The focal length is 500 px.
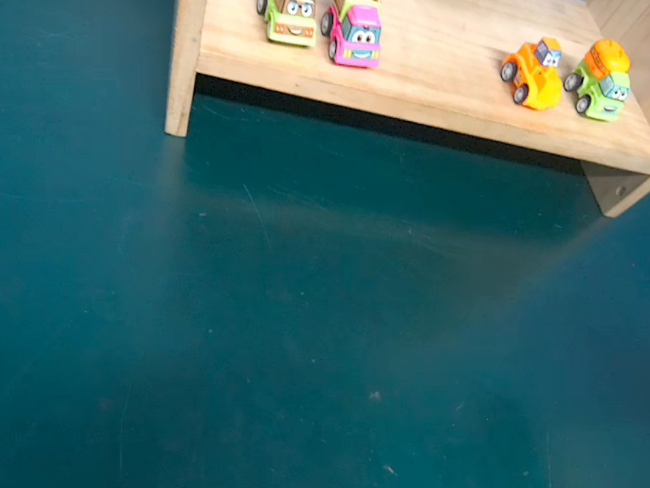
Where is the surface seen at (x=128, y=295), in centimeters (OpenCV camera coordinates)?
(-10.6, 2.7, 25.9)

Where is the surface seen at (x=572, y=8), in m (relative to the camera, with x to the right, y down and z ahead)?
(0.225, -0.198, 0.491)

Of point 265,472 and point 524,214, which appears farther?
point 524,214

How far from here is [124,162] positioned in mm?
303

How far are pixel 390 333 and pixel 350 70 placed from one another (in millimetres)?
157

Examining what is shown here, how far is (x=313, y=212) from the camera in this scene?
33.7 cm

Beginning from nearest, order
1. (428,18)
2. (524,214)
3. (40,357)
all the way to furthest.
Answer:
1. (40,357)
2. (428,18)
3. (524,214)

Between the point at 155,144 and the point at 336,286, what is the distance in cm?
14.4

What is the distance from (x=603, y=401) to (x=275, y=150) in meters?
0.279

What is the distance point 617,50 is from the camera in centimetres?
39.2

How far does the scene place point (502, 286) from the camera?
367 mm

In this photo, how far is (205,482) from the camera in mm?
224

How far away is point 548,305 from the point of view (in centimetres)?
37.4

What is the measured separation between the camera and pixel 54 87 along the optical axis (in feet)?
1.029

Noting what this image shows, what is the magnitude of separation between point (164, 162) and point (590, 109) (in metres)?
0.312

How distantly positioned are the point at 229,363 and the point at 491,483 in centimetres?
16.3

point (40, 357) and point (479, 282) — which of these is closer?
point (40, 357)

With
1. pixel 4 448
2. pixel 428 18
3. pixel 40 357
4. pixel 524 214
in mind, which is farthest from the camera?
pixel 524 214

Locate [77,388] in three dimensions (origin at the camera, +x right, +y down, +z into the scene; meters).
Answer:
(-0.119, 0.065, 0.225)

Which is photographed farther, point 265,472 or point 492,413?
point 492,413

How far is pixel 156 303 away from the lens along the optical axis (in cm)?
26.2

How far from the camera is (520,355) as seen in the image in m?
0.338

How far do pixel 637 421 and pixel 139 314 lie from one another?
13.23 inches
